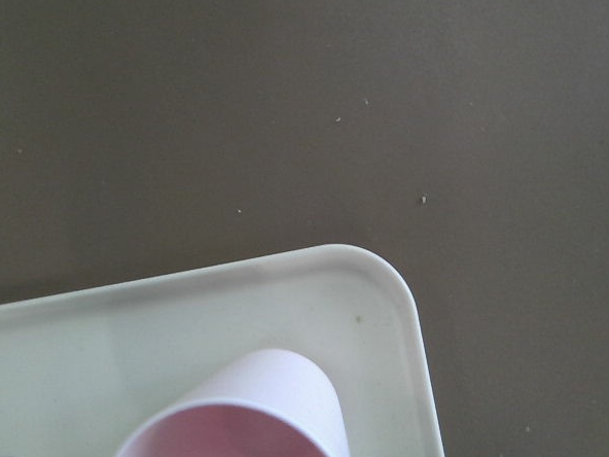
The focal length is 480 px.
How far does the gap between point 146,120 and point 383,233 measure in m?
0.124

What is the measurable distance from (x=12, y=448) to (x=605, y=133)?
0.309 m

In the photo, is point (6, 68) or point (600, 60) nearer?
point (600, 60)

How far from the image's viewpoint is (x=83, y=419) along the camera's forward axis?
0.730ft

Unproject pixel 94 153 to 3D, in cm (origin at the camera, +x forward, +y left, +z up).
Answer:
(22.9, 10.1, 3.6)

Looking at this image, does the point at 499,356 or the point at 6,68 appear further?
the point at 6,68

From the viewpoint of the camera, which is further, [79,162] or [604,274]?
[79,162]

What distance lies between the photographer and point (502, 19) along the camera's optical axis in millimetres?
216

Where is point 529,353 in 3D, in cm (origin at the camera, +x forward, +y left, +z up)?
(20.9, -10.0, -5.5)

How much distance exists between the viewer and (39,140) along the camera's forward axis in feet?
0.759

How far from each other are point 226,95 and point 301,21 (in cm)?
4.9

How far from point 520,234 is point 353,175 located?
0.079 meters

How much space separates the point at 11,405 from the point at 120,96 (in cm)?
15.6

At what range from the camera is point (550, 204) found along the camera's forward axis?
211 millimetres

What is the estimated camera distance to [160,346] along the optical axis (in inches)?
8.70

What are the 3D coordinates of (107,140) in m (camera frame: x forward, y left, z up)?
(0.229, 0.094, 0.042)

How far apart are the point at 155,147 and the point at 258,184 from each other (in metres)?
0.053

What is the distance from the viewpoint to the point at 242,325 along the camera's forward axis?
0.716 ft

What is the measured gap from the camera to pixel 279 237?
22.0 centimetres

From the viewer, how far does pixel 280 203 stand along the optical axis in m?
0.221

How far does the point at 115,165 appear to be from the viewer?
0.228 metres
